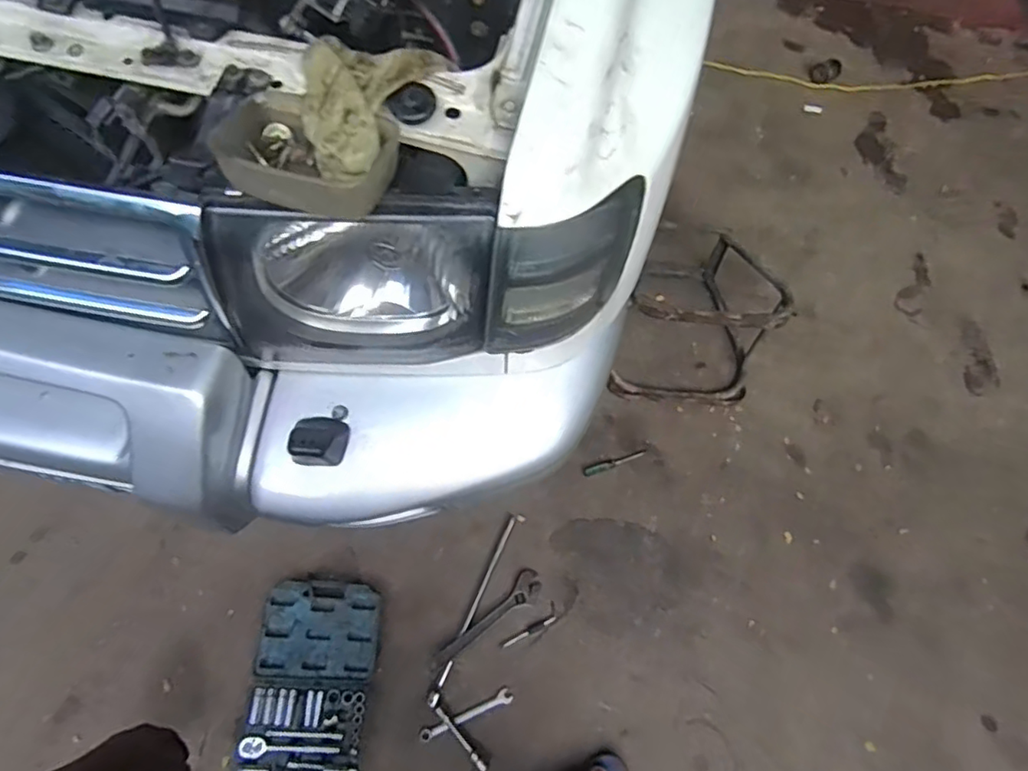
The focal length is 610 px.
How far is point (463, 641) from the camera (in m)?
1.28
